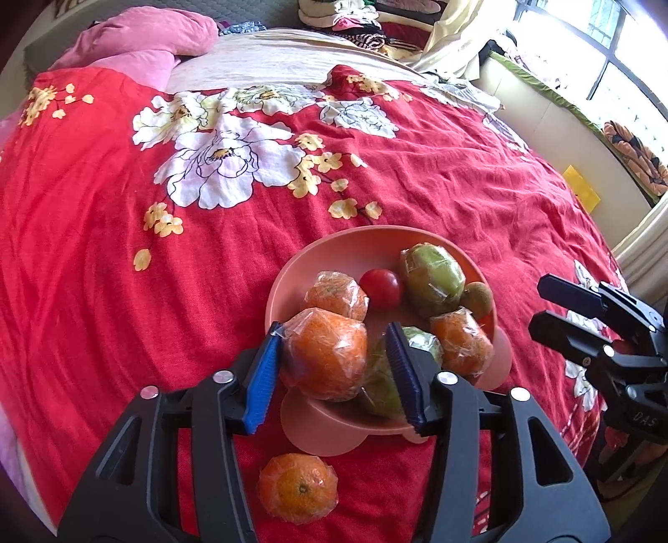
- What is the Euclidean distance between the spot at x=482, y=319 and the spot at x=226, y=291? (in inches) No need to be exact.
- 7 inches
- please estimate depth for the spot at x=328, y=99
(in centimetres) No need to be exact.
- 34 centimetres
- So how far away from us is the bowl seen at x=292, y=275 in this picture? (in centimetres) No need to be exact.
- 15 centimetres
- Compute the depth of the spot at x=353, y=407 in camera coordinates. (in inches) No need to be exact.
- 5 inches
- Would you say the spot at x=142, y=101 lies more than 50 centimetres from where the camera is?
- No
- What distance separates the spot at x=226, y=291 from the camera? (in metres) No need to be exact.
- 0.15 metres
